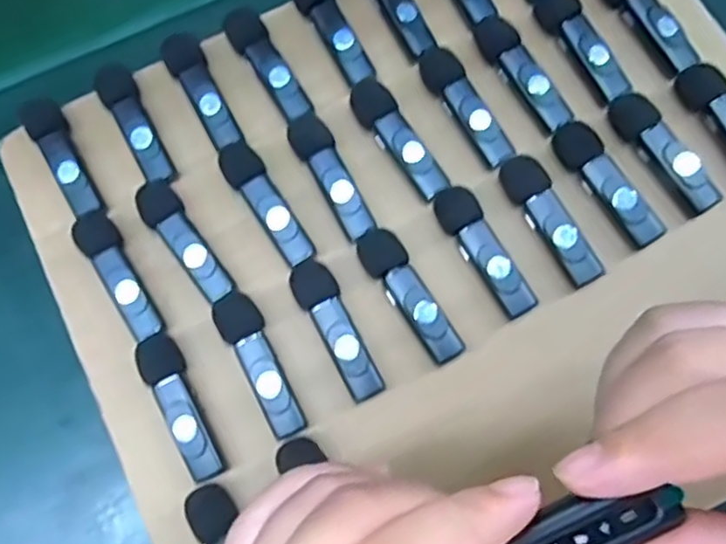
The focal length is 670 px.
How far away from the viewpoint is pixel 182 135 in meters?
0.323

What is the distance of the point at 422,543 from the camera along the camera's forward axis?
0.145 m

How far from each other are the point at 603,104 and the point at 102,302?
0.252 metres

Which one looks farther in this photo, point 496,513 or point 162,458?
point 162,458

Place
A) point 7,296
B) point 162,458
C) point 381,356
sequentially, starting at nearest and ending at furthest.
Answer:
point 162,458 → point 381,356 → point 7,296

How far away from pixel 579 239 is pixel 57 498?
0.279 m

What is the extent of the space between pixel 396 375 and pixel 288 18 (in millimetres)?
187

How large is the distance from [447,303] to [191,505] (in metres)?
0.142

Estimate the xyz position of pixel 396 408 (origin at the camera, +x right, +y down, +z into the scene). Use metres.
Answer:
(0.014, 0.060, 0.297)

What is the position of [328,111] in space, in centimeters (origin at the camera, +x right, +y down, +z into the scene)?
(-1.7, -8.0, 33.0)

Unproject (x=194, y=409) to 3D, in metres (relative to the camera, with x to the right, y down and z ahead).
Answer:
(-0.071, 0.058, 0.278)

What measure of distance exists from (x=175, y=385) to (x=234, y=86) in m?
0.150

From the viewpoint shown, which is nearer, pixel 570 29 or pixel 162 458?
pixel 162 458

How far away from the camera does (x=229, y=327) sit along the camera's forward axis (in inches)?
11.46

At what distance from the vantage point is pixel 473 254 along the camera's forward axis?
302 millimetres

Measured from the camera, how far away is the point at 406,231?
1.044 feet

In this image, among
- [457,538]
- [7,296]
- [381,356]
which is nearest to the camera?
[457,538]

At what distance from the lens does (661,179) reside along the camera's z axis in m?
0.318

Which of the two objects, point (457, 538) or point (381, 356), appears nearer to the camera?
point (457, 538)

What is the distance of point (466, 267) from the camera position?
1.019 ft

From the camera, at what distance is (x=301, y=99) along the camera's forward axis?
1.050 ft

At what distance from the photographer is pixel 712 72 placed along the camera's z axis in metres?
0.325

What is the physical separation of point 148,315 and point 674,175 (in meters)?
0.244
